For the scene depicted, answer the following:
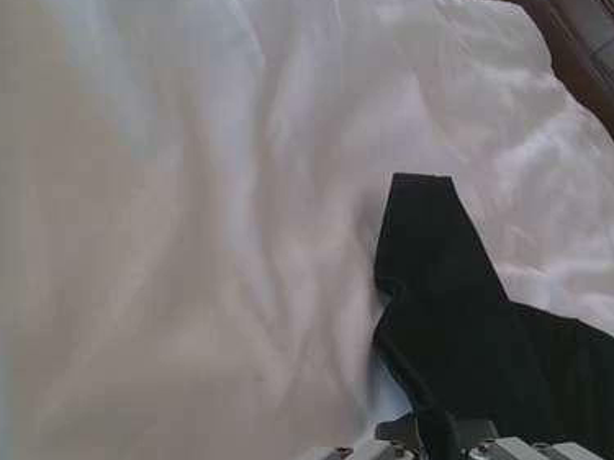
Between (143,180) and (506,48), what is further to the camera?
(506,48)

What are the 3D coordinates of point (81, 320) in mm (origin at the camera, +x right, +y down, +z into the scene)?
(-52, 21, 158)

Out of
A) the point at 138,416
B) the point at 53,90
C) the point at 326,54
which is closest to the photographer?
the point at 138,416

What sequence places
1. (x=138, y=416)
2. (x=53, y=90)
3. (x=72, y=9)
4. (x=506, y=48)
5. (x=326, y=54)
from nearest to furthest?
(x=138, y=416)
(x=53, y=90)
(x=72, y=9)
(x=326, y=54)
(x=506, y=48)

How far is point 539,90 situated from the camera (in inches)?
40.36

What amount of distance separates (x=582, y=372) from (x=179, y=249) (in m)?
0.264

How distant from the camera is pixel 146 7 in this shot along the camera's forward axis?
0.786 feet

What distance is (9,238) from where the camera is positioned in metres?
0.154

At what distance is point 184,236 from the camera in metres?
0.205

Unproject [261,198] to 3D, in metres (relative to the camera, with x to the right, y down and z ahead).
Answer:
(-0.016, -0.011, 0.249)

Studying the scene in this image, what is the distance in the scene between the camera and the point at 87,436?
0.143 meters

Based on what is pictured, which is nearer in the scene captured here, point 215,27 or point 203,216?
point 203,216

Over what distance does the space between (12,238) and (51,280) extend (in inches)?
0.49

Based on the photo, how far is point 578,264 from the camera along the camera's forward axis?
0.576 meters

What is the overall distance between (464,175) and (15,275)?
0.321 m

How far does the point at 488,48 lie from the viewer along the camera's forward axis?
0.840m

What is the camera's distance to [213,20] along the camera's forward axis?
10.61 inches

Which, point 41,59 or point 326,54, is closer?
point 41,59

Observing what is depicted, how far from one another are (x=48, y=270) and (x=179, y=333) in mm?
39

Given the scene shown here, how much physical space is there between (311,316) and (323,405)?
3.5cm

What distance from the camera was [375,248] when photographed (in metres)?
0.304

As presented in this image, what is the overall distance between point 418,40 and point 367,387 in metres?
0.375

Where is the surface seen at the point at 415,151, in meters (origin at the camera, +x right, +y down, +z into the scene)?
(0.065, -0.047, 0.386)
